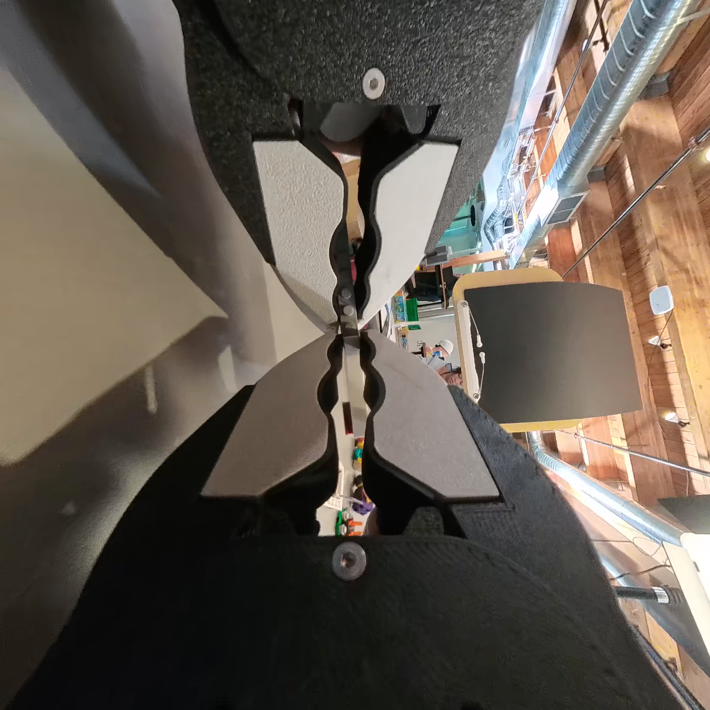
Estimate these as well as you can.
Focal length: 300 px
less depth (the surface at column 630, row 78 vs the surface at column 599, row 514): The surface at column 630, row 78
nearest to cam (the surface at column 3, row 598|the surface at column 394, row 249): The surface at column 3, row 598
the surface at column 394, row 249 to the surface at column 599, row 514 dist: 5.53 meters
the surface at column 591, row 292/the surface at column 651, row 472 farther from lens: The surface at column 651, row 472
